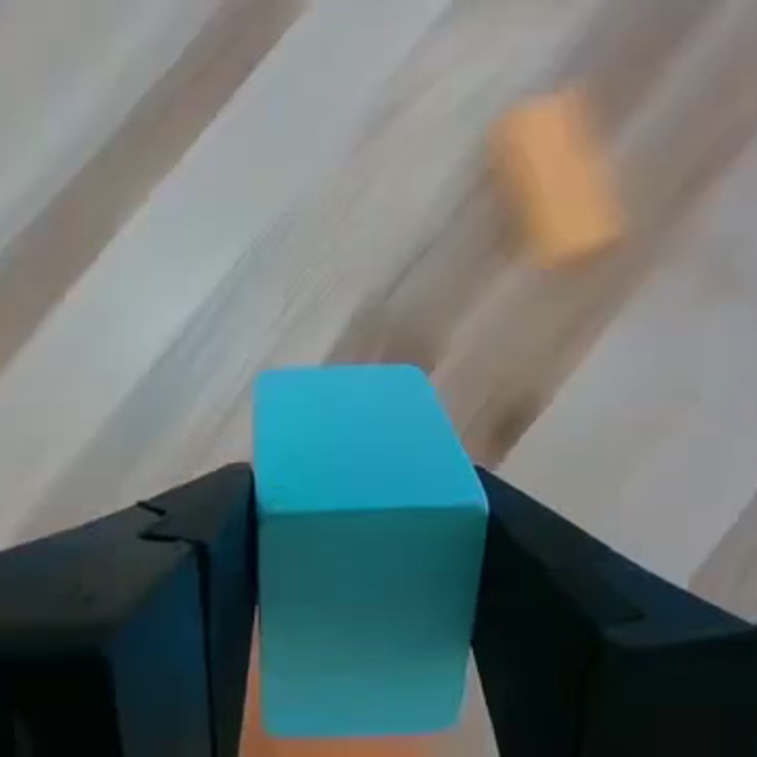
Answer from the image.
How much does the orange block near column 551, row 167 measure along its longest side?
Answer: 6.3cm
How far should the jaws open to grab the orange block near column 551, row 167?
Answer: 4.4cm
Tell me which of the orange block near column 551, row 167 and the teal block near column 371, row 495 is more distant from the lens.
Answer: The orange block
